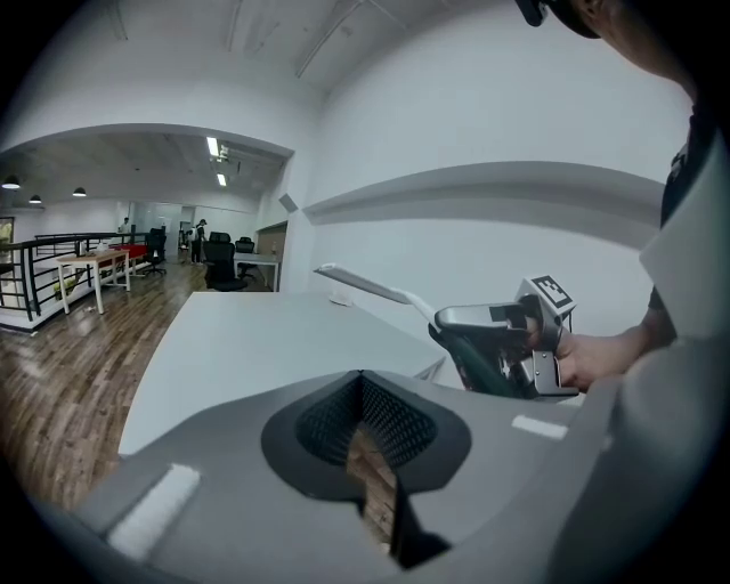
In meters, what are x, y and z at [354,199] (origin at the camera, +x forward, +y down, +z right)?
(1.124, -0.641, -0.062)

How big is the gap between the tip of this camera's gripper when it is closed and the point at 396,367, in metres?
0.497

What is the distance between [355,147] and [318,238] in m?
0.899

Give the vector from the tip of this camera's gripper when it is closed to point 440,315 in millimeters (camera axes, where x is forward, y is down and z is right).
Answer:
(75, -25, 80)

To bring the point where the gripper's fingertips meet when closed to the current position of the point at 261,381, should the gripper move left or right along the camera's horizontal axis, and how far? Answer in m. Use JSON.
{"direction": "left", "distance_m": 0.268}

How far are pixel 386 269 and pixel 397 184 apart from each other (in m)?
0.459

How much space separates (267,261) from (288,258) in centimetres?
123.6

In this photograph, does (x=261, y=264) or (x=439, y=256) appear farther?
(x=261, y=264)

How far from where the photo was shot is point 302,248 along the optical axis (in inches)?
68.74

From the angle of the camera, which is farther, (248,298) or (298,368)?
(248,298)

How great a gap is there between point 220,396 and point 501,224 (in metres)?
1.002

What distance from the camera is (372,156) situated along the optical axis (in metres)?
0.824

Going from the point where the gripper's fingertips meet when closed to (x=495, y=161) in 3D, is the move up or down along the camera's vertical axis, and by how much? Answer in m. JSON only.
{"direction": "up", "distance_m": 0.458}

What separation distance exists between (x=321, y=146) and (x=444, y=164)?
4.911ft

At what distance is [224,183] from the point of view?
3.726 metres

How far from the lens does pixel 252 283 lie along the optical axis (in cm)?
363.1

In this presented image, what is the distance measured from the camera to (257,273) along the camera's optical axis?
4.697m

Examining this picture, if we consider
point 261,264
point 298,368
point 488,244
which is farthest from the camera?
point 261,264

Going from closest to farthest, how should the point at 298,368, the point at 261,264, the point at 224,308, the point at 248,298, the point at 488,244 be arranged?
the point at 298,368
the point at 488,244
the point at 224,308
the point at 248,298
the point at 261,264

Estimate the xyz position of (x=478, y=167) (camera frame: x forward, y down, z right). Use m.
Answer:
(0.450, -0.423, 0.396)

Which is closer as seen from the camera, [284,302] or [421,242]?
[421,242]

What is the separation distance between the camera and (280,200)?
176.6 cm

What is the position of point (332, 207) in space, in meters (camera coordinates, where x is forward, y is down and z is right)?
(1.424, -0.737, -0.269)

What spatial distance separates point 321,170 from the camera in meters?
1.335

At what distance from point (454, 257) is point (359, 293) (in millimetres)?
654

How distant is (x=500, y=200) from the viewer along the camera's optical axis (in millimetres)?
512

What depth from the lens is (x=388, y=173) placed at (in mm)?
734
